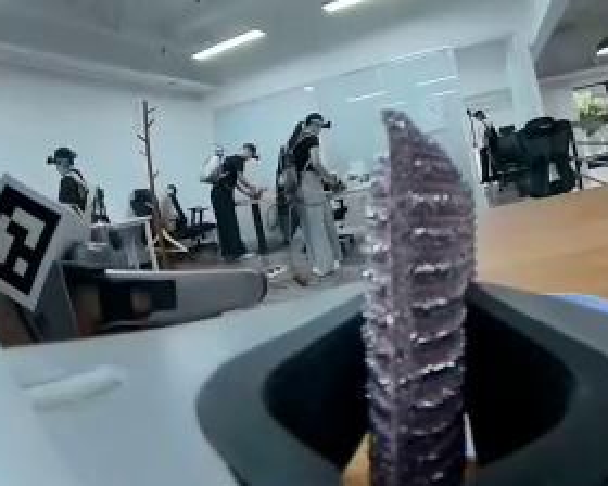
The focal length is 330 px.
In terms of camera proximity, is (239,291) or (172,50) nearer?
(239,291)

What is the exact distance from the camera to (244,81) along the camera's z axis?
509.2 cm

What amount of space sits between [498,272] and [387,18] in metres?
4.440

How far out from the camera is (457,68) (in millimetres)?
3477

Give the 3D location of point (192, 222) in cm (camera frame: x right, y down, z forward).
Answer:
(-174.2, -26.6, 546.0)

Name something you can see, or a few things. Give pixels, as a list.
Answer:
- scrubber [418, 326]

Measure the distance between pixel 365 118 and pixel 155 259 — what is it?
11.028ft

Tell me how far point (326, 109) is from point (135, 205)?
118.46 inches

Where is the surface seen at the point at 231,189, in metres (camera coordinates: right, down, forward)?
(-0.998, -0.685, 4.673)

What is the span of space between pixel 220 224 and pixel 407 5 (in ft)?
12.888

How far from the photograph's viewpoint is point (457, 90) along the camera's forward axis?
354.6 centimetres

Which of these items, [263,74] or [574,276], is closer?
[574,276]

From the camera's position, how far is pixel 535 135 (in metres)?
2.191

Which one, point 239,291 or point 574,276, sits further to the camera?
point 574,276

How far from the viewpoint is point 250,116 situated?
16.784 feet

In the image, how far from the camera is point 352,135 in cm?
438.9

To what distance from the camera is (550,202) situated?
807 millimetres

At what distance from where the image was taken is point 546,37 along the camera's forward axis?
8.562 feet
